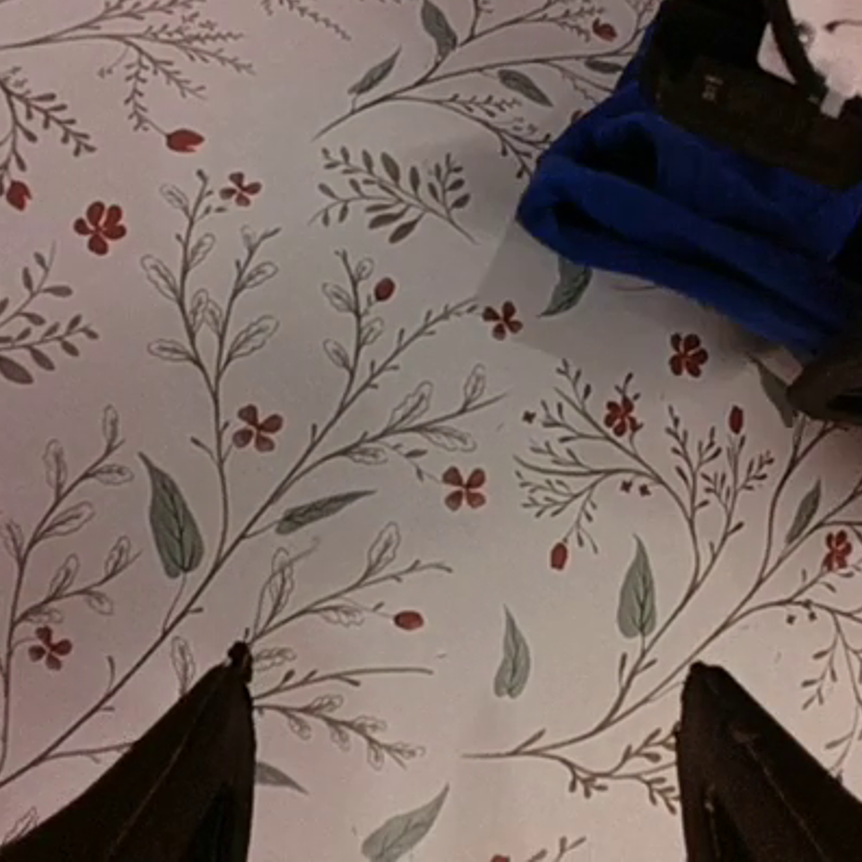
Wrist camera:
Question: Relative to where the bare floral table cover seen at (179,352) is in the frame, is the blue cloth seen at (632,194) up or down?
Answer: Up.

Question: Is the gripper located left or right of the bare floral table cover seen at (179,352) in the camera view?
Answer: Right.

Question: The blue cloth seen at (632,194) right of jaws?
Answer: Yes.

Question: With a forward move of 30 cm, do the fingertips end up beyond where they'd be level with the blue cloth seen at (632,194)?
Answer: Yes.

